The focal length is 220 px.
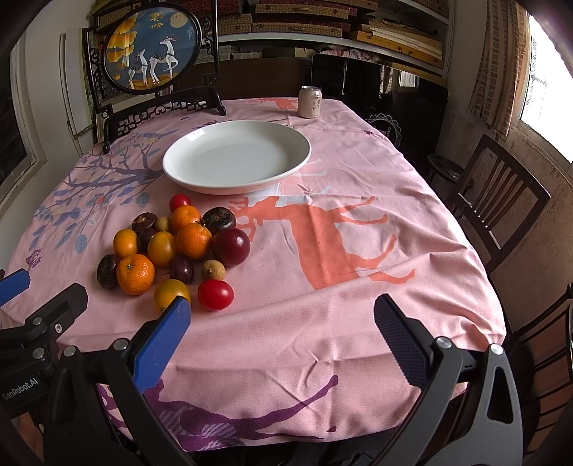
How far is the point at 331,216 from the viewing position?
281 millimetres

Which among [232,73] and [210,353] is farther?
[232,73]

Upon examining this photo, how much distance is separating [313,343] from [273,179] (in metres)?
0.201

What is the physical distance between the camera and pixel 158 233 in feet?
0.698

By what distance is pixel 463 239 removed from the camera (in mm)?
253

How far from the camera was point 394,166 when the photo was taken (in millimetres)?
373

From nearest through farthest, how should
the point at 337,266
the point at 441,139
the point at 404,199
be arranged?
1. the point at 337,266
2. the point at 404,199
3. the point at 441,139

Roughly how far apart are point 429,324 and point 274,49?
153.1cm

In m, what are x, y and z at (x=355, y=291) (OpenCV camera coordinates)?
(0.067, 0.054, 0.193)

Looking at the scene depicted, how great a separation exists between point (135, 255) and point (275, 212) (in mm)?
179

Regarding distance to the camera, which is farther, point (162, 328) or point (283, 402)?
point (283, 402)

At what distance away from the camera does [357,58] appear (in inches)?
39.23

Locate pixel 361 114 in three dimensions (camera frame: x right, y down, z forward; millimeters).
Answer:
(472, -729, 1141)

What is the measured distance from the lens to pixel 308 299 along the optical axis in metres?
0.184

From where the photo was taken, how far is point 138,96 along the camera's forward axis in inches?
38.31

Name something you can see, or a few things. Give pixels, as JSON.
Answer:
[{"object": "wooden chair", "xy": [497, 200]}]

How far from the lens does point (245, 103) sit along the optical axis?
657mm

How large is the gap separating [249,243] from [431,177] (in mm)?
1418
